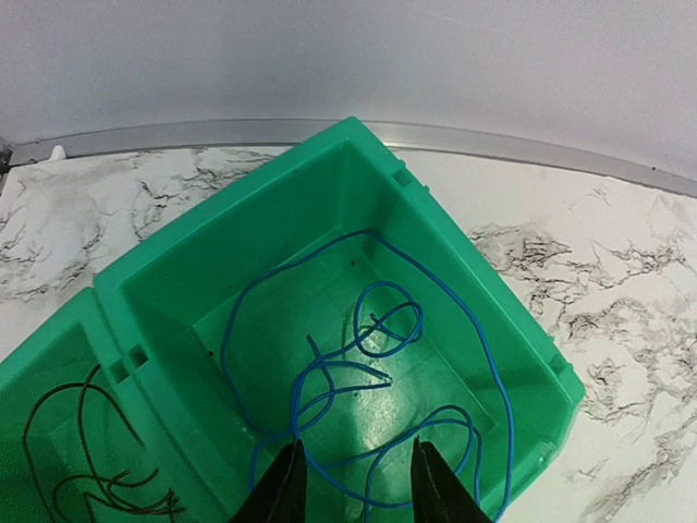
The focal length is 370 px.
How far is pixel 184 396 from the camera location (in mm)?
108

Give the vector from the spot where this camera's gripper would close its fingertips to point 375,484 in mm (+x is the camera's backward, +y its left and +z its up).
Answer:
(-73, -9, -57)

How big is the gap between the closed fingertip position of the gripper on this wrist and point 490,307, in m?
0.07

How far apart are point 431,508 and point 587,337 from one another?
0.621ft

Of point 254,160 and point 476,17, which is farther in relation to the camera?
point 254,160

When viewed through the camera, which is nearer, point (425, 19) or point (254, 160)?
point (425, 19)

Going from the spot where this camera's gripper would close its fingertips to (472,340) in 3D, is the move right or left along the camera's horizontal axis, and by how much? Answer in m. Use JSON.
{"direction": "right", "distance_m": 0.049}

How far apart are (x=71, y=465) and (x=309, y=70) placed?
0.920ft

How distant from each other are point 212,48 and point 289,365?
189 mm

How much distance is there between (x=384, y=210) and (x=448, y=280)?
0.04m

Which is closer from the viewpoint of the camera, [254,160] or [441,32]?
[441,32]

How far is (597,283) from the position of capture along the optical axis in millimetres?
214

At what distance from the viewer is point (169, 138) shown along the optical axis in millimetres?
234

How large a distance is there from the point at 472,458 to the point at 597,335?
0.12 meters

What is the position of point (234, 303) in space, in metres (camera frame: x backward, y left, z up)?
(-0.188, 0.064, -0.018)

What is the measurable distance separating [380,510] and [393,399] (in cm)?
6.1

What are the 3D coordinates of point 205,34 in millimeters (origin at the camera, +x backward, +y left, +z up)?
(-172, 87, 136)

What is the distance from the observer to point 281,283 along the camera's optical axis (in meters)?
0.19

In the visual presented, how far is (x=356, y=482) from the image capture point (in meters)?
0.17

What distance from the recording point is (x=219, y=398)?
16.6cm

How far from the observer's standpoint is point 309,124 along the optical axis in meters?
0.24

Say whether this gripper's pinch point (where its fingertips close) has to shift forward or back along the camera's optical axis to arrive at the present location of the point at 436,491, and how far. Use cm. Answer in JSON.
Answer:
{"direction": "back", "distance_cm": 2.7}

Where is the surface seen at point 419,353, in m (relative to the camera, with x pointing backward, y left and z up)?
(-0.188, -0.034, -0.044)

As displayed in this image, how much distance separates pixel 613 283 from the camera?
0.705 ft

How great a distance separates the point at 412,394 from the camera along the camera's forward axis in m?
0.18
